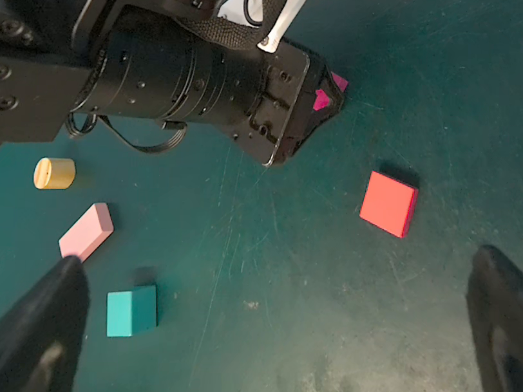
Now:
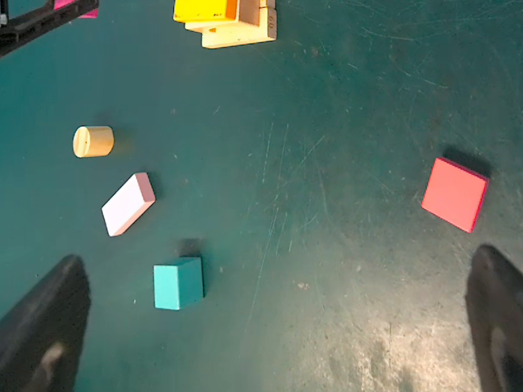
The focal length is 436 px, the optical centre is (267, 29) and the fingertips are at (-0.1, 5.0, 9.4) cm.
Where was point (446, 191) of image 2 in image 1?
[381, 203]
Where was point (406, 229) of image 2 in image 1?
[347, 241]
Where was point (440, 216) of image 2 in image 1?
[378, 226]
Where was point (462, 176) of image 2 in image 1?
[395, 187]
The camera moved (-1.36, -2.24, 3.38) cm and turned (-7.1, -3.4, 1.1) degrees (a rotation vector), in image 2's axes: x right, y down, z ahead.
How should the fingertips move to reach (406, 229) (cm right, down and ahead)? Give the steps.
Match in image 1: (347, 241)
Lens distortion: small
Without the rotation = (347, 241) rotated by (7.1, 3.4, -1.1) degrees = (373, 178)
Disparity in y = 178 − 229 = -51 px
Pixels from centre = 178 − 29 = 149 px
Depth = (focal length × move down − pixels from centre × move ahead) / disparity = (436 × (-2.24) − 149 × 3.38) / (-51) = (-976.64 − 503.62) / (-51) = -1480.26 / (-51) = 29.0 cm
Right of the camera ≈ 9.3 cm
Down from the camera ≈ 12.5 cm
From the fingertips = (right, down, depth) − fingertips = (9.3, 12.5, 29.0) − (-0.1, 5.0, 9.4) = (9.4, 7.5, 19.6) cm
Between the fingers? no
